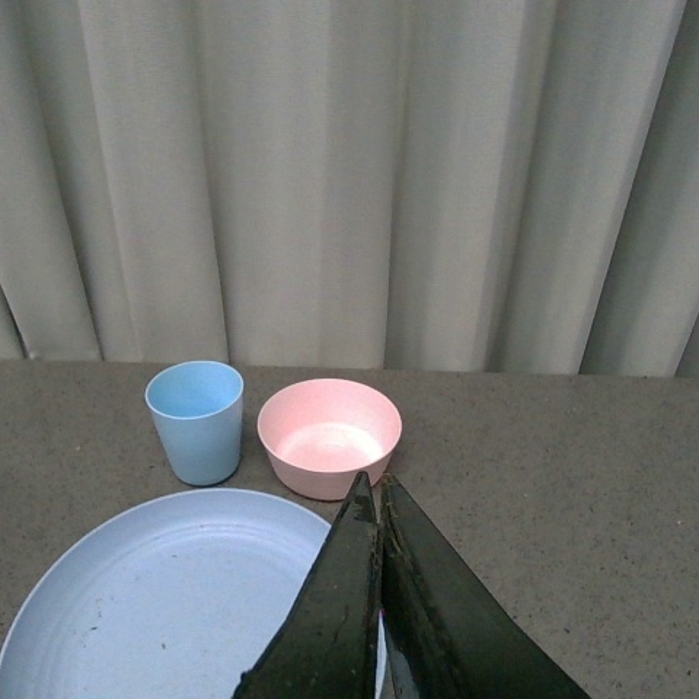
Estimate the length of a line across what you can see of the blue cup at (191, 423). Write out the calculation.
True span ≈ 6.6 cm
Edges: (155, 423), (241, 423)
Apparent span = 241 − 155 = 86 px
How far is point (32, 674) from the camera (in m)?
0.339
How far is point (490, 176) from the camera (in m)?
0.514
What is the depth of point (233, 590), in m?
0.396
